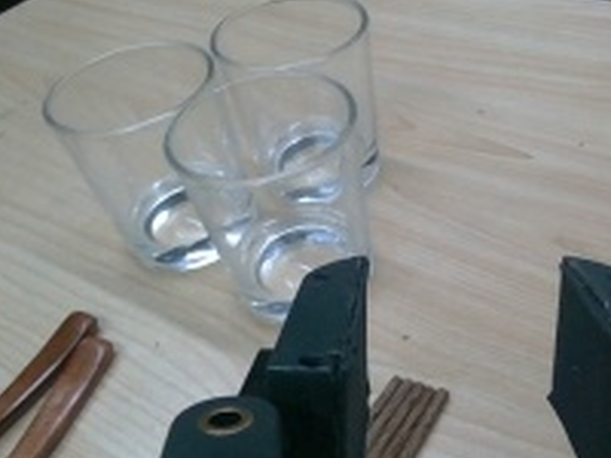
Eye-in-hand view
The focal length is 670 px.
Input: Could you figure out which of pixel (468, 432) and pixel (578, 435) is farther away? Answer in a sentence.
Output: Pixel (468, 432) is more distant.
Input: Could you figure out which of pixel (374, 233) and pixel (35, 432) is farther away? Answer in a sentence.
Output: Pixel (374, 233) is more distant.
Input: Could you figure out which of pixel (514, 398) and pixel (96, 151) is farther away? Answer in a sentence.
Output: Pixel (96, 151) is more distant.
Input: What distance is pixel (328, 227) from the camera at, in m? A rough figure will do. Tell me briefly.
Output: 0.26 m from the camera.
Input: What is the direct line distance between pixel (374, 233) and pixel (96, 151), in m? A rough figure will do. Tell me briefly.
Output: Straight line: 0.13 m.
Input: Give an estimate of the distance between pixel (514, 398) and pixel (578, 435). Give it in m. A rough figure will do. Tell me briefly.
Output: Roughly 0.17 m in a straight line.
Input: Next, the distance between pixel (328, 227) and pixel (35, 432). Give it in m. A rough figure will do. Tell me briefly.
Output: approx 0.14 m
